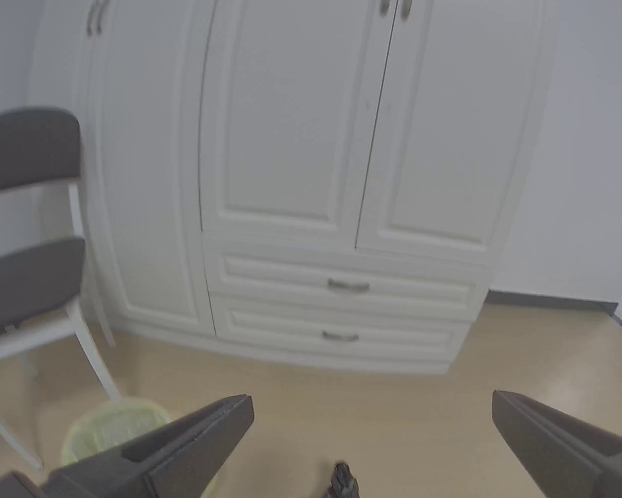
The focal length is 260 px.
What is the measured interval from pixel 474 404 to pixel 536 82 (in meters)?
0.951

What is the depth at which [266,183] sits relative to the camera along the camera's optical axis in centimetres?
61.0

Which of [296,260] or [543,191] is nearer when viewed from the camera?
[296,260]

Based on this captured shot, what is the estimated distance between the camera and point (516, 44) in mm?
385

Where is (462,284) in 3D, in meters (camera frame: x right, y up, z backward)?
(0.408, -0.095, -0.624)

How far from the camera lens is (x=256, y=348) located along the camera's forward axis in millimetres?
827

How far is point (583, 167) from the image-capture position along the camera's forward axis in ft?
2.789

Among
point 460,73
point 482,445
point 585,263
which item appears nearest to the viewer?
point 460,73

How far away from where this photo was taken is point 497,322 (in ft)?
3.534

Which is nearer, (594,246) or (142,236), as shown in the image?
(142,236)

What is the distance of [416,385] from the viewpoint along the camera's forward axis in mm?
748

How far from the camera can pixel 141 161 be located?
2.065 ft

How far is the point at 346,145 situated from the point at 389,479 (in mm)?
793

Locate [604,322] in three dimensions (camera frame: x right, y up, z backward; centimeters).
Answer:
(197.3, -47.8, -102.7)

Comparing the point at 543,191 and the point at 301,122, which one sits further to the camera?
the point at 543,191

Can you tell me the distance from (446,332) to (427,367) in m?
0.170

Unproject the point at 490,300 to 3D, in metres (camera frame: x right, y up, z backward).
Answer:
(1.013, -0.287, -1.239)

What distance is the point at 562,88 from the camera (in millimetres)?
750

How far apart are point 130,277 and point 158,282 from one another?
118 millimetres

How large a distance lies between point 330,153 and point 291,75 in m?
0.188

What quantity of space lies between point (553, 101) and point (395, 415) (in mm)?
1473

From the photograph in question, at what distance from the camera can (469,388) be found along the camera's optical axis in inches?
28.28

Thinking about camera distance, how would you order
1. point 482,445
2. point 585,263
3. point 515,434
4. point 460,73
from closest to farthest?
point 515,434
point 460,73
point 482,445
point 585,263
